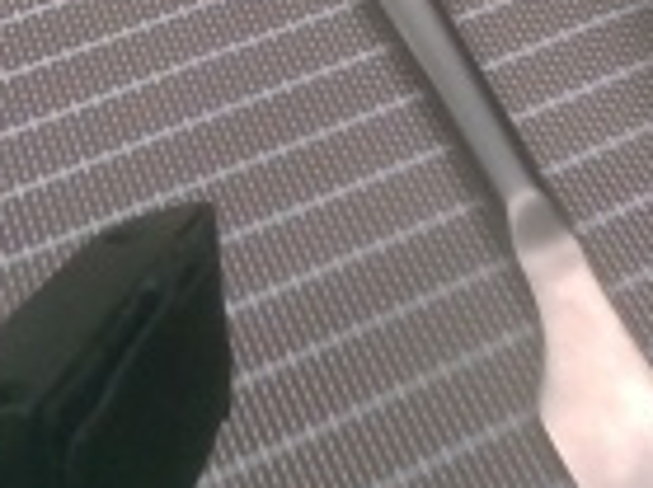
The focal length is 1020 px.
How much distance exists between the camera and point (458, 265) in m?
0.17

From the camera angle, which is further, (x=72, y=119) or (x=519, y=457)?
(x=72, y=119)

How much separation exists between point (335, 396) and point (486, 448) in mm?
25

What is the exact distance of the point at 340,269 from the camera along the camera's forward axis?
177 mm

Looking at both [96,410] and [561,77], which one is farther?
[561,77]

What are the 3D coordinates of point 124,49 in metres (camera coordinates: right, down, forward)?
(-0.038, -0.038, 0.202)

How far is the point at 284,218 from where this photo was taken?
0.18 meters

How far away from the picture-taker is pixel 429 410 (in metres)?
0.16

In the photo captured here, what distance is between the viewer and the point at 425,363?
0.17m

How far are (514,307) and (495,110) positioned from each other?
38 millimetres

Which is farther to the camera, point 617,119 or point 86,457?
point 617,119

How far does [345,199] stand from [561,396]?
0.169ft

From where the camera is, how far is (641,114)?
0.18 metres

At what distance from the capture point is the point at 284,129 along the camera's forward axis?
0.624 feet

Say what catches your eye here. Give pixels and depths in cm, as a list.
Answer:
- silver knife (584, 344): 16.5 cm

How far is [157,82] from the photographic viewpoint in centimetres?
19.7

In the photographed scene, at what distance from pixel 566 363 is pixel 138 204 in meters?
0.08

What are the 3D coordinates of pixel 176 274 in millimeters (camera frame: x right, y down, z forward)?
(-12, 3, 90)
